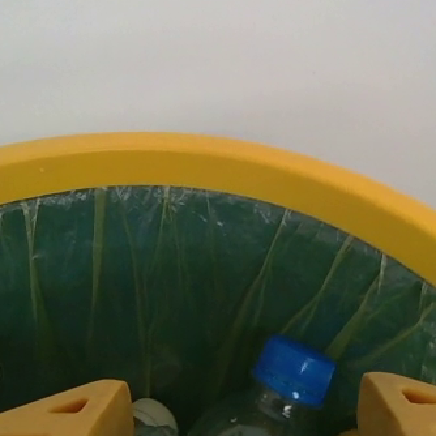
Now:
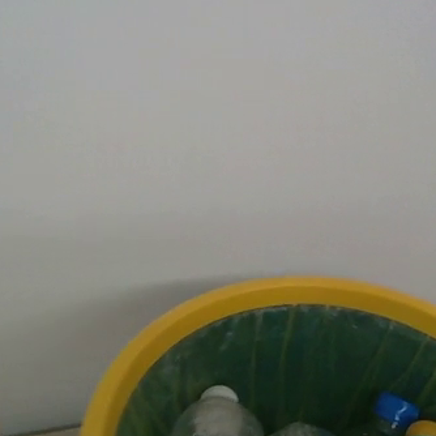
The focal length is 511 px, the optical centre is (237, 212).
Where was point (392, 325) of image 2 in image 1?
[285, 219]
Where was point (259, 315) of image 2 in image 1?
[30, 211]
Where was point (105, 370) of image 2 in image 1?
out of view
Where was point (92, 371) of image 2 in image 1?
out of view
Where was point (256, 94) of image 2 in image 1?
out of view
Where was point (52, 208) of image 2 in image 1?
out of view
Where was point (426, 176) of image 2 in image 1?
out of view
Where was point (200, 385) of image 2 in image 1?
out of view
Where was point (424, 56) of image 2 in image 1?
out of view
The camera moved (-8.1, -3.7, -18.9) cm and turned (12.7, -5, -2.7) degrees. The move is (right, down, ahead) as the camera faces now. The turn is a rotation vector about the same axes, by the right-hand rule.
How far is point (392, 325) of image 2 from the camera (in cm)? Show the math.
In image 1: (285, 219)
Lens distortion: small
With the camera's turn undone = (285, 219) rotated by (-12.7, 5, 2.7) degrees = (330, 339)
Shift in x = 330 - 392 = -62 px
Pixels from centre = 330 - 237 = 93 px
Depth = (focal length * move right - pixels from centre * move ahead) / shift = (511 * (-8.1) - 93 * (-18.9)) / (-62) = (-4139.1 - (-1757.7)) / (-62) = -2381.4 / (-62) = 38.4 cm
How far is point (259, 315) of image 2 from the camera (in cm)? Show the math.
In image 1: (30, 211)
Lens distortion: small
With the camera's turn undone = (30, 211) rotated by (-12.7, 5, 2.7) degrees = (74, 316)
Shift in x = 74 - 259 = -185 px
Pixels from centre = 74 - 237 = -163 px
Depth = (focal length * move right - pixels from centre * move ahead) / shift = (511 * (-8.1) - (-163) * (-18.9)) / (-185) = (-4139.1 - 3080.7) / (-185) = -7219.8 / (-185) = 39.0 cm
